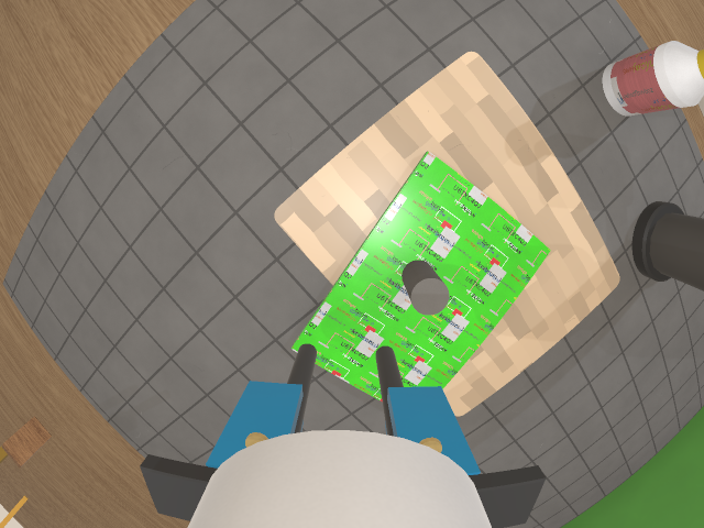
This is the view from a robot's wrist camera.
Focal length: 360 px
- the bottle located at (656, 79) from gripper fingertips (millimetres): 328
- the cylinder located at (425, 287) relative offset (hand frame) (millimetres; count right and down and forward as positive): [55, -9, 91]
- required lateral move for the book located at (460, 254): right
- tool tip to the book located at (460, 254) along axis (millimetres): 148
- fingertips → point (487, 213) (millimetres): 199
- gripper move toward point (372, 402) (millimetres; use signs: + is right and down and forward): [24, 134, 170]
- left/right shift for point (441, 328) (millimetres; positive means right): 86
